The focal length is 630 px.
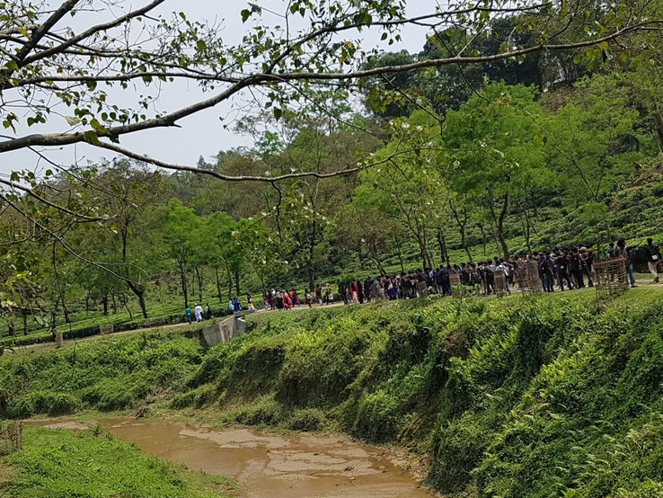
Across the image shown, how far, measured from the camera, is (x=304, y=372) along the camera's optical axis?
2185cm

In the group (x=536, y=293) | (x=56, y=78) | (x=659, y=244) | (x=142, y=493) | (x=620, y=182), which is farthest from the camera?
(x=620, y=182)

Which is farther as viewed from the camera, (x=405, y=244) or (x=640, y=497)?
(x=405, y=244)

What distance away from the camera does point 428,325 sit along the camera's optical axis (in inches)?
697

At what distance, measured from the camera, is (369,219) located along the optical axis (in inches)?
1505

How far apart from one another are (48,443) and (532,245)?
29.4 metres

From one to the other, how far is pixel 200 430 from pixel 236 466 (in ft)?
19.2

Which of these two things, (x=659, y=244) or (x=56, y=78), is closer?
(x=56, y=78)

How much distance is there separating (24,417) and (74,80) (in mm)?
28507

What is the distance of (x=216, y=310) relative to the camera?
140ft

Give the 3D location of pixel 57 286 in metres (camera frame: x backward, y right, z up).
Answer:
(-7.49, -3.24, -0.44)

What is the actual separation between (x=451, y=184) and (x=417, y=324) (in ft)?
40.6

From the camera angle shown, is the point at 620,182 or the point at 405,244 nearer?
the point at 620,182

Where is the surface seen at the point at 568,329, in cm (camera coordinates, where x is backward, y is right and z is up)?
(-1250, 466, -158)

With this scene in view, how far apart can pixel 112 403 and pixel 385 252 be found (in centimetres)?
2853

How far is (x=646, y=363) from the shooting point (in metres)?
9.34

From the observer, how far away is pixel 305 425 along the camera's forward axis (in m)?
20.2

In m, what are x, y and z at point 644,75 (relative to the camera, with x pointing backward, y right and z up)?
(-27.48, 13.52, 7.51)

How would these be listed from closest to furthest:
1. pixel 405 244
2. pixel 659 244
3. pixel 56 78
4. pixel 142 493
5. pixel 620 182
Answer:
pixel 56 78 < pixel 142 493 < pixel 659 244 < pixel 620 182 < pixel 405 244

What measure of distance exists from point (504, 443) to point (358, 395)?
853 centimetres

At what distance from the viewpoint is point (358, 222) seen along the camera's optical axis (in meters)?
38.4

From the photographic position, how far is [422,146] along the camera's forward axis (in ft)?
22.0

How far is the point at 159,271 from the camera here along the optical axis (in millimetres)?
47394
